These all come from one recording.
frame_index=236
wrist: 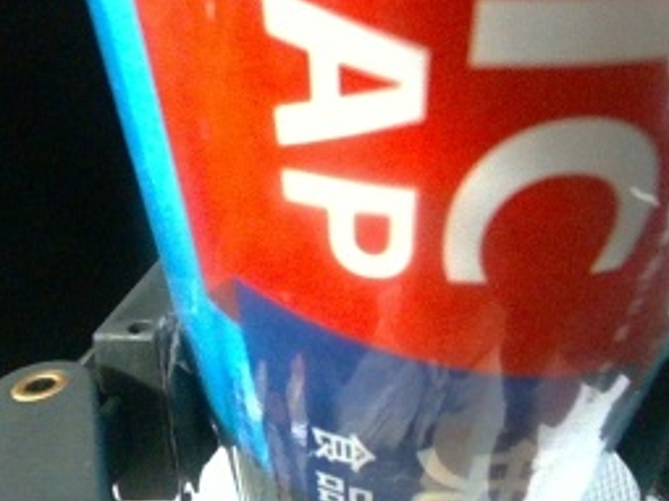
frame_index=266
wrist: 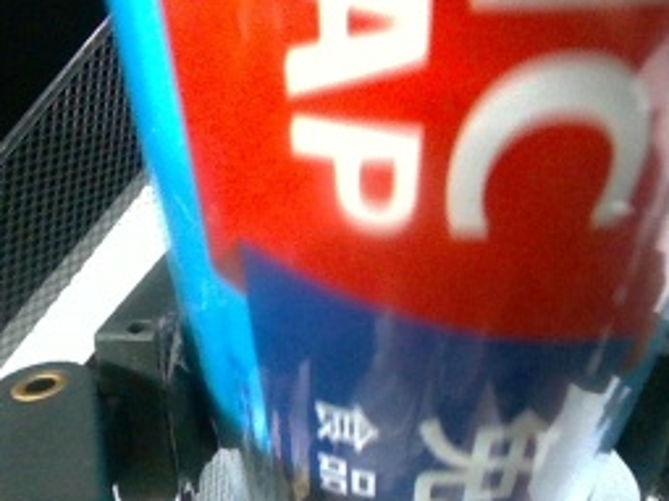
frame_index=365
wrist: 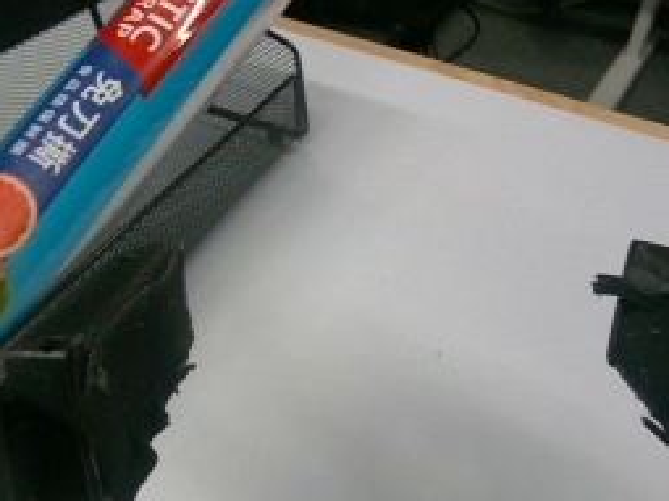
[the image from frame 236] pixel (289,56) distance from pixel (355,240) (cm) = 1.4
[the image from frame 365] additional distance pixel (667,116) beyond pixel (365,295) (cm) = 106.9
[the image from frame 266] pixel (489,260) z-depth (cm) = 4.5
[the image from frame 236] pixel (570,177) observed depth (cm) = 3.9
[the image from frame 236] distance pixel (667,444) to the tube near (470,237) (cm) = 5.4
